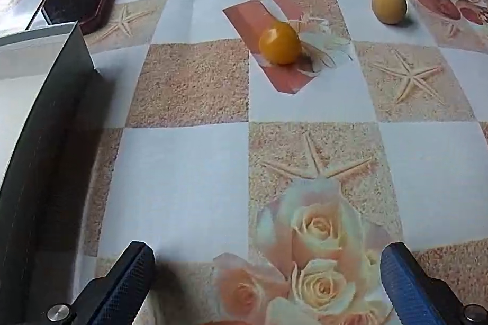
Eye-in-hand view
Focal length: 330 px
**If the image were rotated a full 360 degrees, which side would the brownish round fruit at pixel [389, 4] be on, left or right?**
right

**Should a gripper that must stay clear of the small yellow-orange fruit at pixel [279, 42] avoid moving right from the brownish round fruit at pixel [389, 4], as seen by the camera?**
no

